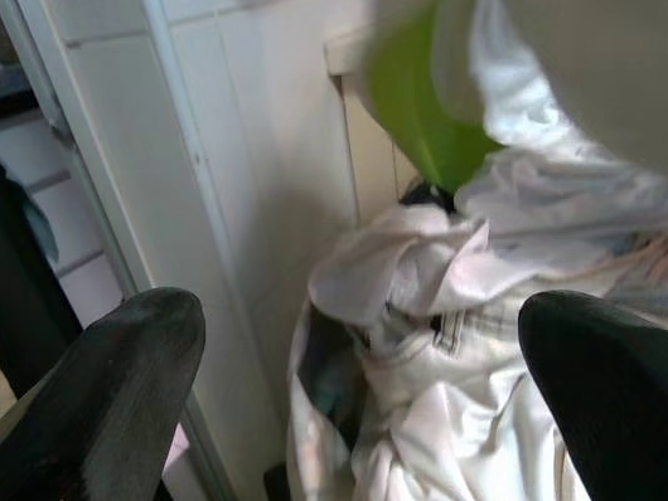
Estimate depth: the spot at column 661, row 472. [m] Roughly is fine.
about 0.06 metres

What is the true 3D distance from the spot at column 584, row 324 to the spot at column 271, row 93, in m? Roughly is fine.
about 0.47 metres

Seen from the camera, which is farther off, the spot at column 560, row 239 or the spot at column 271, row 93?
the spot at column 271, row 93

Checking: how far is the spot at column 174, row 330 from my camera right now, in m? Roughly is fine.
about 0.09 metres

